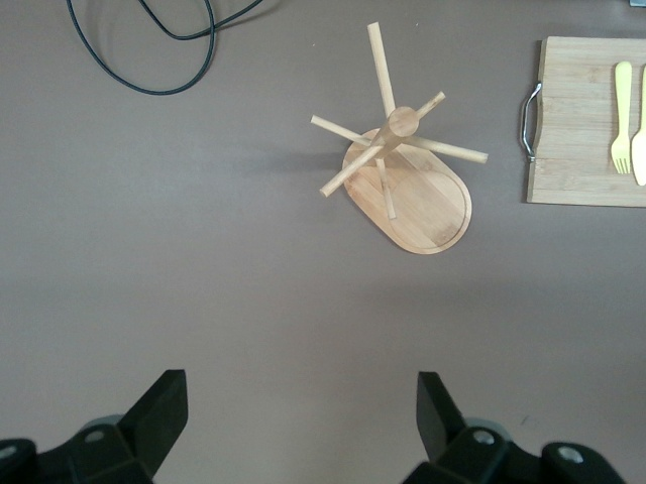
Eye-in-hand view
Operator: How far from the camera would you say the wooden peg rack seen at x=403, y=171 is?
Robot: 59.0 cm
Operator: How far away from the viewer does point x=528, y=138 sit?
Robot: 58.6 cm
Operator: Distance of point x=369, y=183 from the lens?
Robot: 59.2 cm
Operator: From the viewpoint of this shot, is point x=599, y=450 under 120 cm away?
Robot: yes
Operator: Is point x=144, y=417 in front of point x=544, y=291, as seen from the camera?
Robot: yes
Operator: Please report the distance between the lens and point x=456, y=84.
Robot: 58.2 cm
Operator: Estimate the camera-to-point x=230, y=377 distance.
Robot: 64.0 cm
